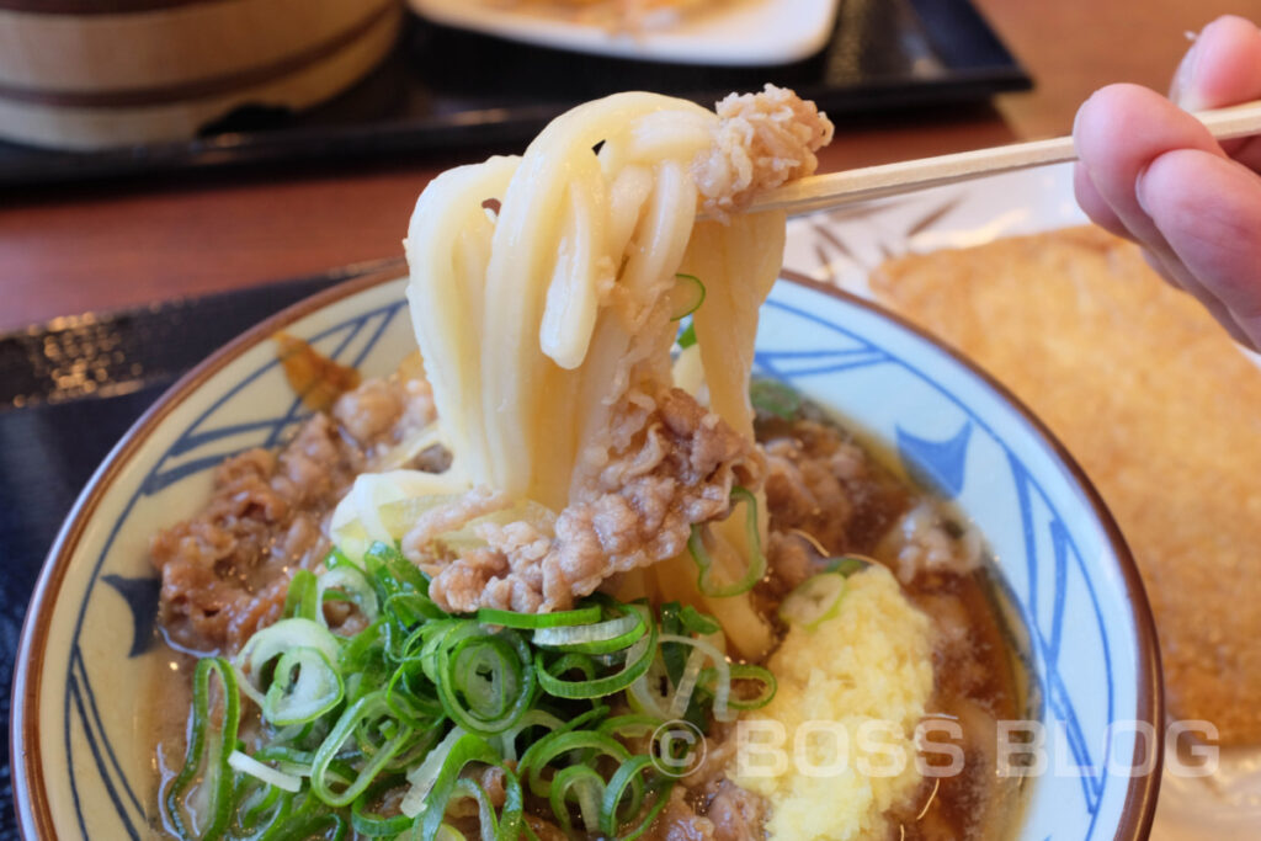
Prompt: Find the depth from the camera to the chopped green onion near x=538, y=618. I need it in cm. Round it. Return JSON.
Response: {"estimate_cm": 19}

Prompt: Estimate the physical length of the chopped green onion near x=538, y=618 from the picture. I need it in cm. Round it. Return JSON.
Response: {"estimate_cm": 2}

